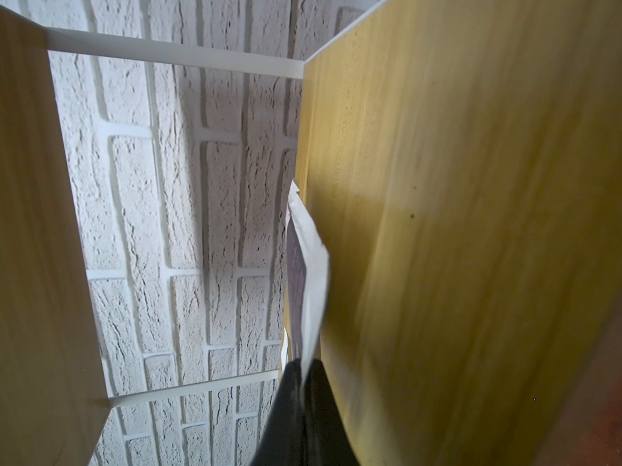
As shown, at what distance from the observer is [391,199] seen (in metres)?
0.09

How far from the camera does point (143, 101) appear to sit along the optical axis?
257 millimetres

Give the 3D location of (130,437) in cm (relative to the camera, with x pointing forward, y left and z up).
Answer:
(44.7, 31.1, -32.8)

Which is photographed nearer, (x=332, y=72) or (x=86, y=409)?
(x=332, y=72)

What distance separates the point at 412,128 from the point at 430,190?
1.8 centimetres

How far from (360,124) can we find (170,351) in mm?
426

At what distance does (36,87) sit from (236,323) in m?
0.34

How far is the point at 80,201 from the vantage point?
27.8 cm

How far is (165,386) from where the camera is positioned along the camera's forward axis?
0.42 m

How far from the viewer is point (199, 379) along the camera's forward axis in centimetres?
43.3

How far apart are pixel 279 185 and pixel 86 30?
218 mm

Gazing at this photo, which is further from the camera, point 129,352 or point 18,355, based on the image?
point 129,352

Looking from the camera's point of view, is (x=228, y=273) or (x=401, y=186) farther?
(x=228, y=273)

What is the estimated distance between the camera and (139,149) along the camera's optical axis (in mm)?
274

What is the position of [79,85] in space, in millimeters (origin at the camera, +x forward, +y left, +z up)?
(239, 219, 130)

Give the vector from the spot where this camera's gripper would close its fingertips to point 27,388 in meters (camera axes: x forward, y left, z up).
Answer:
(0.048, 0.157, -0.032)

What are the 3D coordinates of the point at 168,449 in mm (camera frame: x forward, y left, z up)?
(484, 264, -373)

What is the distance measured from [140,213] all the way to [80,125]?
0.10 meters

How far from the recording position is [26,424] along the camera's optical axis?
0.14 m

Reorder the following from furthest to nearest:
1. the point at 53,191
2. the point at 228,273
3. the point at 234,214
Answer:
the point at 228,273, the point at 234,214, the point at 53,191

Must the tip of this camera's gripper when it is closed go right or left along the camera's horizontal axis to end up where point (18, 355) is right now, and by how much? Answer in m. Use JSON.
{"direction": "left", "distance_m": 0.155}

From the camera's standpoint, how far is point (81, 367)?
197 millimetres

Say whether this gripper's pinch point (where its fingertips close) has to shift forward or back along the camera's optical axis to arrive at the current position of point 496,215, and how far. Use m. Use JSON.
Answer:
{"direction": "back", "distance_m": 0.043}

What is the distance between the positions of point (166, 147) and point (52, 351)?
19.6 centimetres

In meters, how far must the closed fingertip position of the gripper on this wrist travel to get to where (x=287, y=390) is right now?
0.02

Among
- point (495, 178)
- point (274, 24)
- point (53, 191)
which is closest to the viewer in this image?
point (495, 178)

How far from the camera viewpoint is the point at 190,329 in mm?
387
